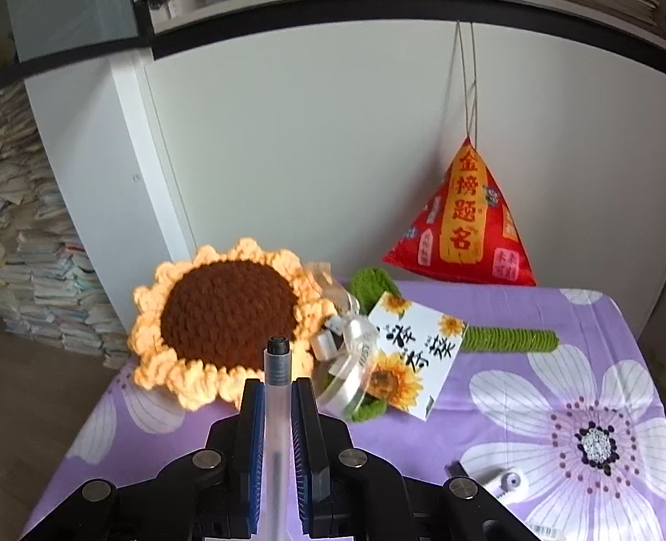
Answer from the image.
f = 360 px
Checking: how far is the spot at pixel 227,291 from my camera right now? No need to be exact.
=> Depth: 30 centimetres.
Can you see the card?
=> yep
Tell me the distance from the viewpoint to the spot at pixel 314,141. No need to be exact.
=> Looks like 54 centimetres.
The red pyramid bag: less than 20 centimetres from camera?
=> nope
